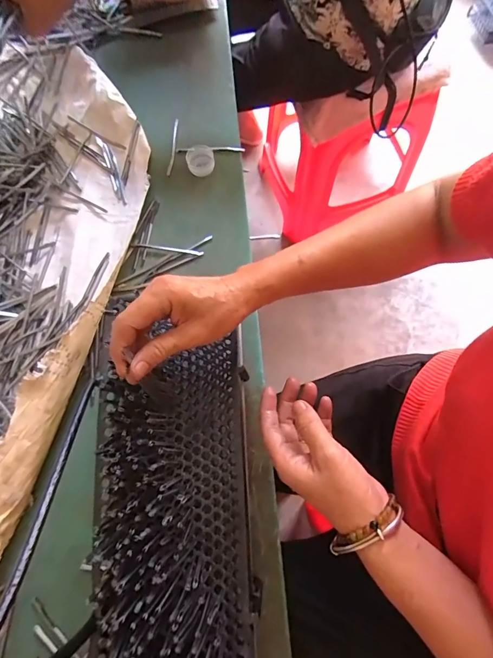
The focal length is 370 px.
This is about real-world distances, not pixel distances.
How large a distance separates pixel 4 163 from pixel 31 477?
439mm

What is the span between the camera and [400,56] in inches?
26.92

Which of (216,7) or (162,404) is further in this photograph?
(216,7)

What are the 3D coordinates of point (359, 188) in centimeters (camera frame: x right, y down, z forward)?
(39.7, -49.2, 128.3)

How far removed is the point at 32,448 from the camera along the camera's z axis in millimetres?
415

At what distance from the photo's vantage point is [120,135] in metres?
0.563

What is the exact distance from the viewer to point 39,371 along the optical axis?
42.2 centimetres

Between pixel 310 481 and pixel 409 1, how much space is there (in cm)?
78.3

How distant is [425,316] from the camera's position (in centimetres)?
110.4

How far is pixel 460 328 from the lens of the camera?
1089 millimetres

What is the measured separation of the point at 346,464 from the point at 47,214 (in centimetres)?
52.5

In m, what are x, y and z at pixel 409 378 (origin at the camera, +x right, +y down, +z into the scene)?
(0.202, 0.061, 0.452)

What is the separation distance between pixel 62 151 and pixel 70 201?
0.098m

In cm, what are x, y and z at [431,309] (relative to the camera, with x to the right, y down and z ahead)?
(55.7, -5.8, 109.9)

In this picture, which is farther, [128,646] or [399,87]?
[399,87]

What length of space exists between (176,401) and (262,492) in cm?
14.8

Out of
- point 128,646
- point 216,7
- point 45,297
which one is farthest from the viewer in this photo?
point 216,7

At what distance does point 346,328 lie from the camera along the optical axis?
1083mm

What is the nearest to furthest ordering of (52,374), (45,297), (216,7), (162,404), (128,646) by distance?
(128,646) → (162,404) → (52,374) → (45,297) → (216,7)

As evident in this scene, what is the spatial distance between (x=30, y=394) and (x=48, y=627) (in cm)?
24.9

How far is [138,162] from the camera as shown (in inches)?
21.79

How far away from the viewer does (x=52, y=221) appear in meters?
0.535

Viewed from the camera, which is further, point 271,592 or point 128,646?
point 271,592
